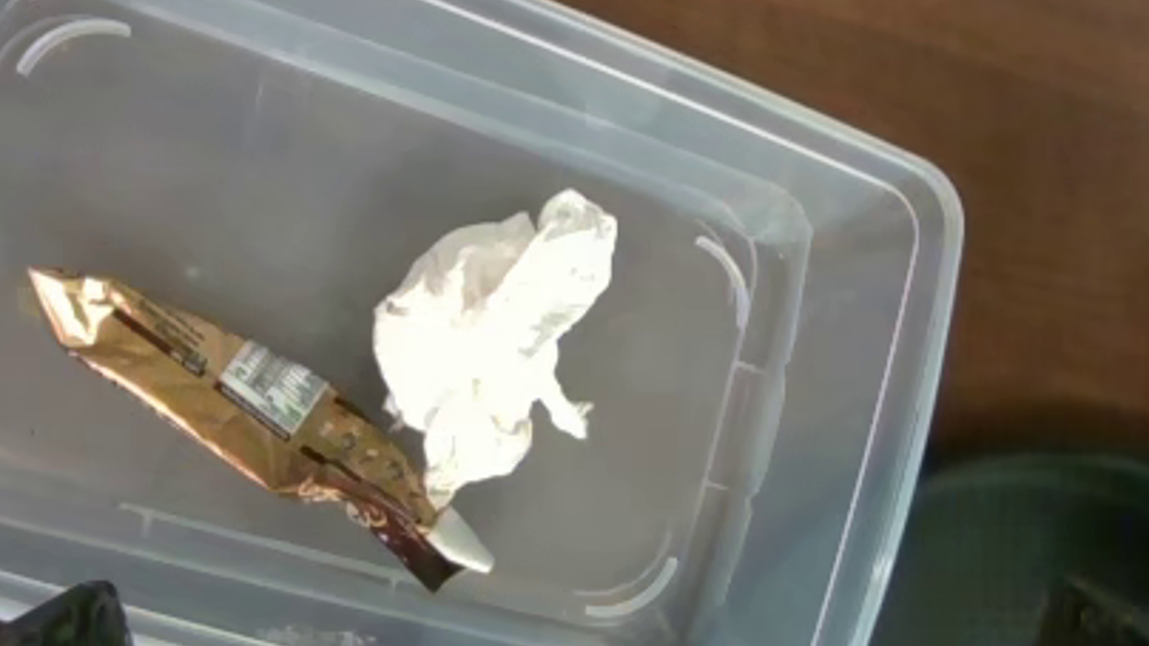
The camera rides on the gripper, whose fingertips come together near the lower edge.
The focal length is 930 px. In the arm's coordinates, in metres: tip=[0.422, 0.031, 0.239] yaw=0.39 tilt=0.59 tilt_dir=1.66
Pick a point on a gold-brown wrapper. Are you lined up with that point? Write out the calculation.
Gold-brown wrapper: pixel (248, 399)
Spot straight below the gripper: (451, 469)
Gap right in the image ≈ -0.065 m
Gap up in the image ≈ 0.023 m
Image right, in the arm's axes = (cos(yaw), sin(yaw)) = (cos(0.39), sin(0.39)) = (0.925, 0.380)
Image up, in the arm's axes = (-sin(yaw), cos(yaw)) = (-0.380, 0.925)
Move = gap right · image right + gap up · image up = -0.065 · (0.925, 0.380) + 0.023 · (-0.380, 0.925) = (-0.069, -0.003) m
Goal = tip + move = (0.422, 0.031) + (-0.069, -0.003) = (0.353, 0.028) m
Distance to move = √((-0.069)² + (-0.003)²) = 0.069 m
Lined up (within 0.02 m)? 0.069 ≥ 0.02, so no
